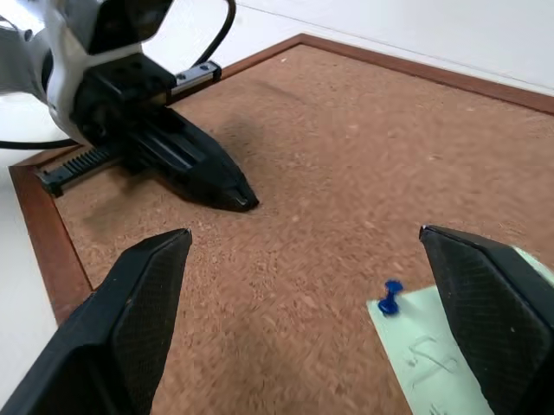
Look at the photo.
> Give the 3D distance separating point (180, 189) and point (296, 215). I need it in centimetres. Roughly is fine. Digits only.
6
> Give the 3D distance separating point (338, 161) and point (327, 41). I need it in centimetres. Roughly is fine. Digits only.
19
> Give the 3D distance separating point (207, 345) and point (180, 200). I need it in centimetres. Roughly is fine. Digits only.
9
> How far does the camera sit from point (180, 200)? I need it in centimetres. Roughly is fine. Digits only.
20
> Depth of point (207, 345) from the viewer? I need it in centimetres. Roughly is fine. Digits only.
13
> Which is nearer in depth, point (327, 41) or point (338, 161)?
point (338, 161)
